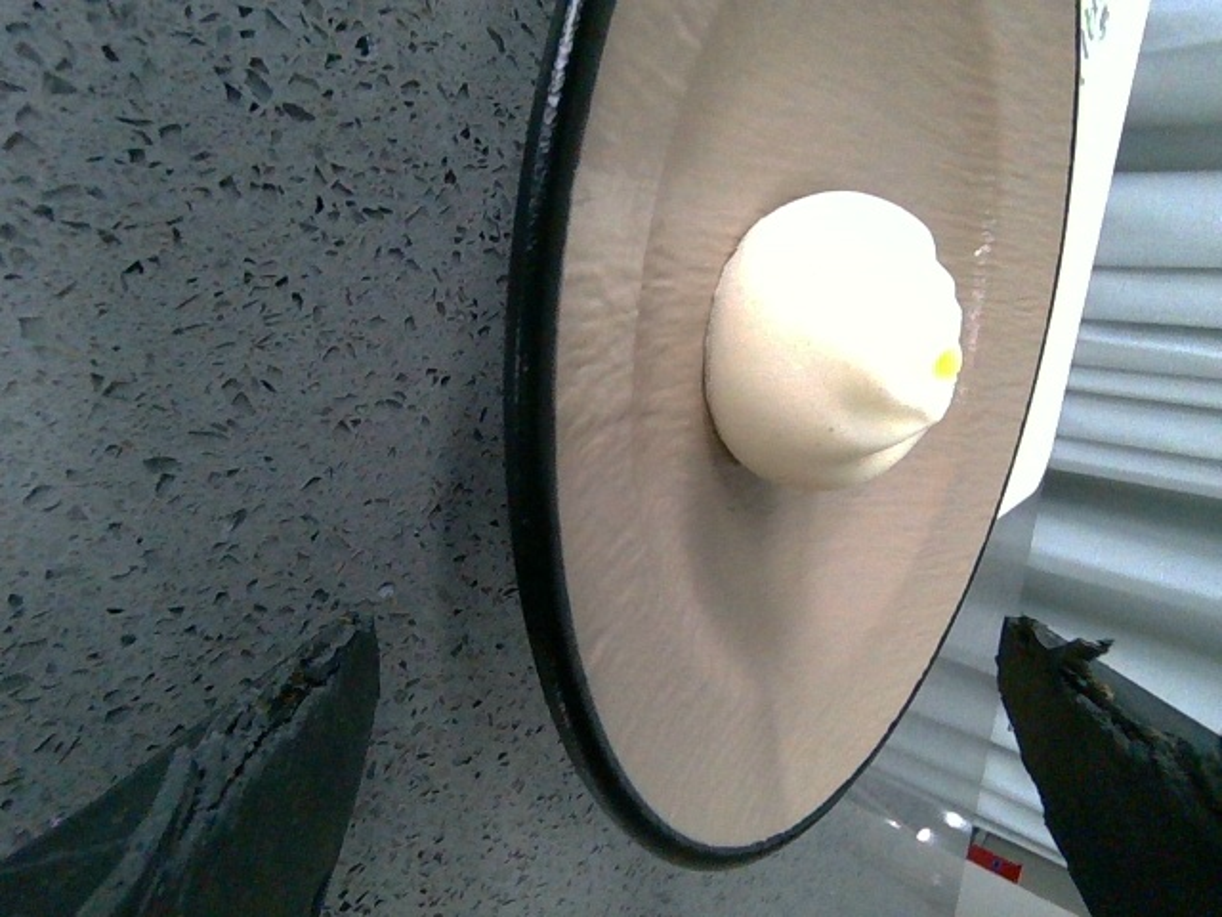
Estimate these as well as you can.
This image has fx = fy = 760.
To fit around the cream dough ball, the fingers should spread 4.4 centimetres.
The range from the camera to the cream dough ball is 12.6 centimetres.
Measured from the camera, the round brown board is 15.6 centimetres away.
